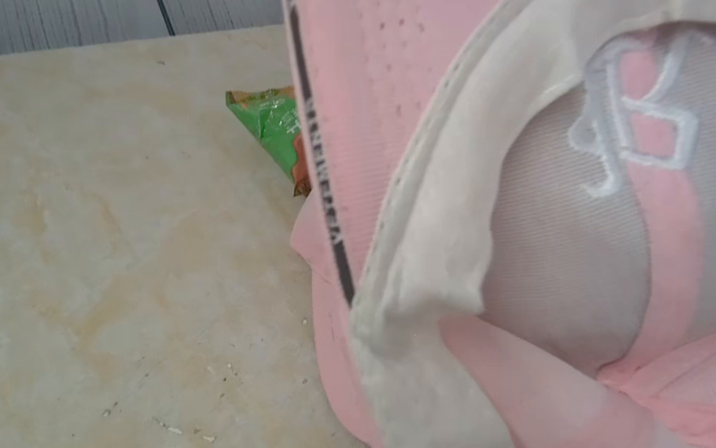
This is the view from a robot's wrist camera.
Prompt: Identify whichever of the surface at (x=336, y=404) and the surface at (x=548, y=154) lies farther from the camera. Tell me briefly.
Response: Probably the surface at (x=336, y=404).

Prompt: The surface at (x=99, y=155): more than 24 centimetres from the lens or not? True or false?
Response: True

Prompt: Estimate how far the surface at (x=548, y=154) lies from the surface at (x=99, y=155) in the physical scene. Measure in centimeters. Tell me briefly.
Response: Around 40.7 centimetres.

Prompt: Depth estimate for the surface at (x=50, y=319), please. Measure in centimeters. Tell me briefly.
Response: That's 31.0 centimetres.

